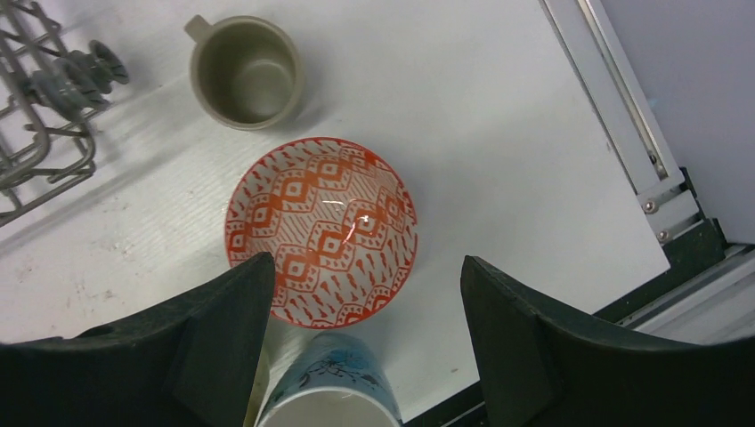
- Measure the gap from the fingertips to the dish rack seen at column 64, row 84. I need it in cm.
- 17.7 cm
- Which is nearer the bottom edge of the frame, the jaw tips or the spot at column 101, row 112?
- The jaw tips
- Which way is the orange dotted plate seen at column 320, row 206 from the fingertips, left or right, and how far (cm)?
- Left: 3.6 cm
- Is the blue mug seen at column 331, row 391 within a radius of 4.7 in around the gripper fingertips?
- Yep
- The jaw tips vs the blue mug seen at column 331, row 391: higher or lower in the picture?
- Higher
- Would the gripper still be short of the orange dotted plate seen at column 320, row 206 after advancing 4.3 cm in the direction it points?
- Yep
